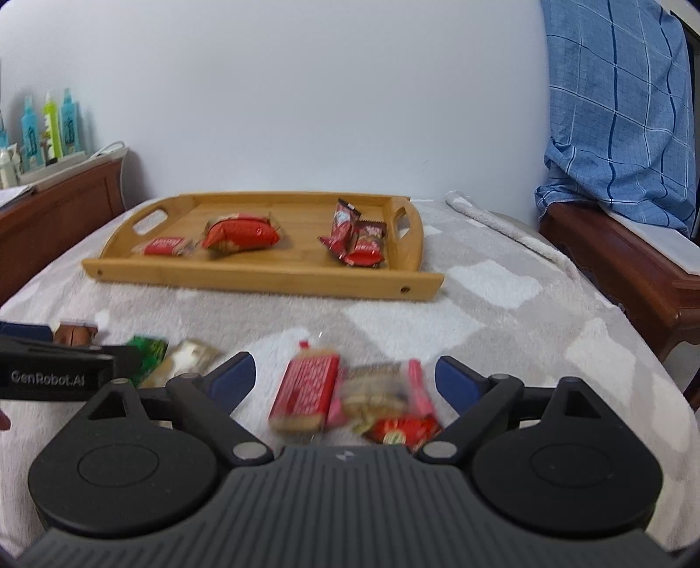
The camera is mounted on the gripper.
Along the viewing direction, how far away is the surface at column 418, row 304? Reply in plain English.
That's 11.0 in.

How far back from the lens is the surface at column 95, row 290? Reply in plain English.
Maybe 11.2 in.

For this photo, is the surface at column 404, row 505 or the surface at column 226, row 124 closer to the camera? Reply in plain English.
The surface at column 404, row 505 is nearer.

If you measured from the camera, would the surface at column 366, row 129 or the surface at column 231, row 378 be closer? Reply in plain English.
The surface at column 231, row 378 is the nearer one.

Has the surface at column 402, row 82 got more than 9 in of space between it and the camera? Reply YES or NO.
YES

